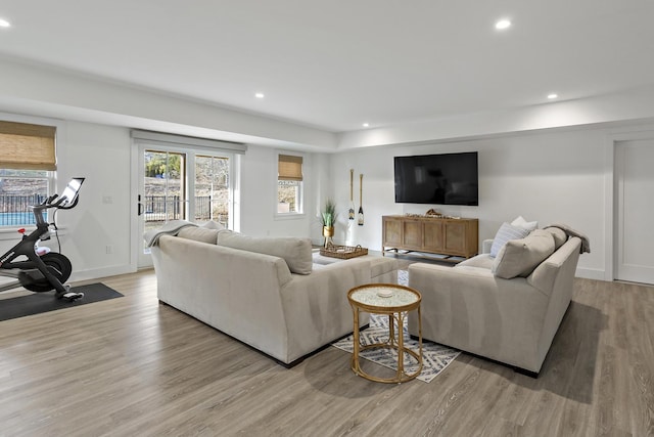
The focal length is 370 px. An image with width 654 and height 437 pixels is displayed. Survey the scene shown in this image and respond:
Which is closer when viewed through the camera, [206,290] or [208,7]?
[208,7]

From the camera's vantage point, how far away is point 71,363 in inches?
100

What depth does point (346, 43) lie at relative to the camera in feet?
9.90

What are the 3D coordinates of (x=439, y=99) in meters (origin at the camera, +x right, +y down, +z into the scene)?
(1.45, -1.53, 4.70)

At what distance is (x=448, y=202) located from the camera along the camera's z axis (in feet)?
20.3

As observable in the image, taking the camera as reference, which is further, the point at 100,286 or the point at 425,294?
the point at 100,286

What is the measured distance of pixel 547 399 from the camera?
83.4 inches

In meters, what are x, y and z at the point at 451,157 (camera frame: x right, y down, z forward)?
(2.07, -1.02, 6.09)

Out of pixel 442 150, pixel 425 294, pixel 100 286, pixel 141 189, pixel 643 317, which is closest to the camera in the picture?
pixel 425 294

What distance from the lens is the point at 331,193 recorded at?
8109 mm

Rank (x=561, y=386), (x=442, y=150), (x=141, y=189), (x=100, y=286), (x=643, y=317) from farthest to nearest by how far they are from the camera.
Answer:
(x=442, y=150), (x=141, y=189), (x=100, y=286), (x=643, y=317), (x=561, y=386)

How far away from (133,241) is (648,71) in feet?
21.2

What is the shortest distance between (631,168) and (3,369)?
6799mm

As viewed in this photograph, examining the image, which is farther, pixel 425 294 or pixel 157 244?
pixel 157 244

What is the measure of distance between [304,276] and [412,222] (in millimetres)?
4182

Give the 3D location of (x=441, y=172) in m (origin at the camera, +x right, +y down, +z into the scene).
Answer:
(1.95, -0.78, 6.21)

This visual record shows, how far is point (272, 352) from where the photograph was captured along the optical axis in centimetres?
256

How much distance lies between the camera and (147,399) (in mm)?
2105

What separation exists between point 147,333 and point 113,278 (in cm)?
230

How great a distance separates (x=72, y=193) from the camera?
4.06 meters

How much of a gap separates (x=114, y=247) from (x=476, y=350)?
4.82 meters

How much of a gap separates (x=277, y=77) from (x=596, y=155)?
4.37 meters

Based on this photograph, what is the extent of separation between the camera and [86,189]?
4.86 metres
